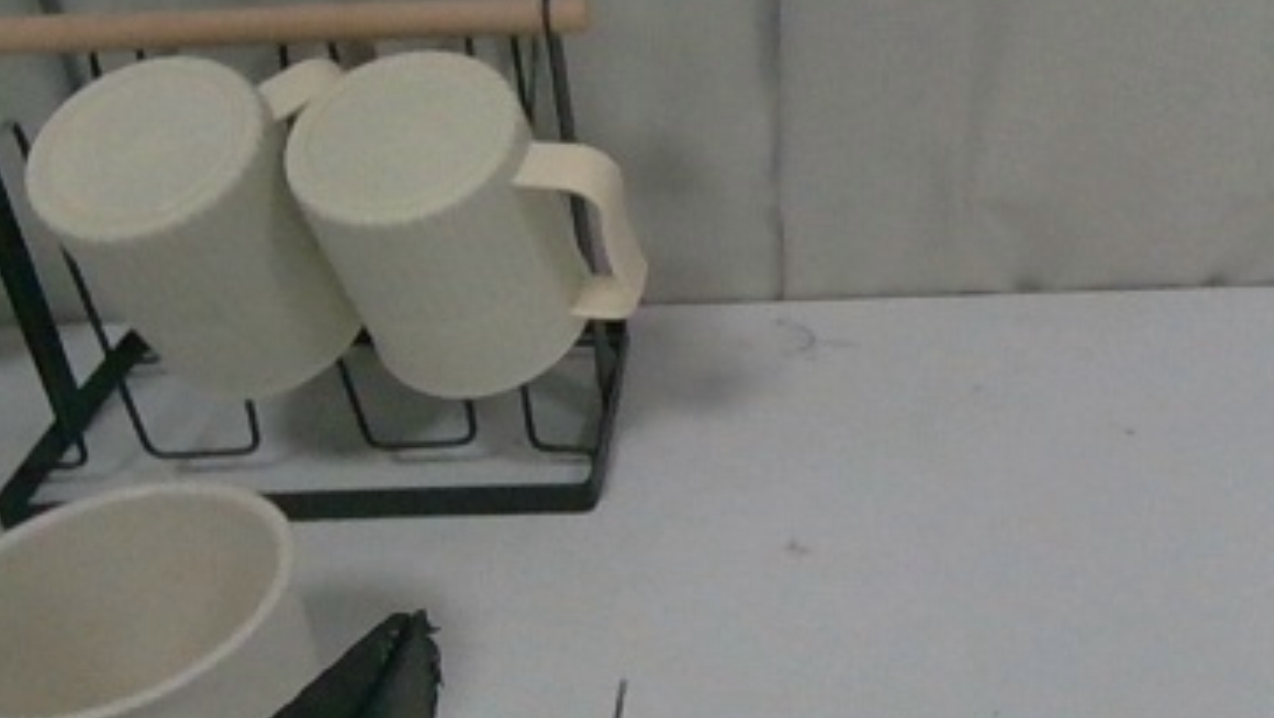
Tell me if the cup at (432, 201) would slide into a 20cm opening without touching the sides. Format: JSON

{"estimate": true}

What's the 3D distance the small white mug at (120, 639) to the cup at (432, 201) (cm)? Format: JSON

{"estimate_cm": 15.4}

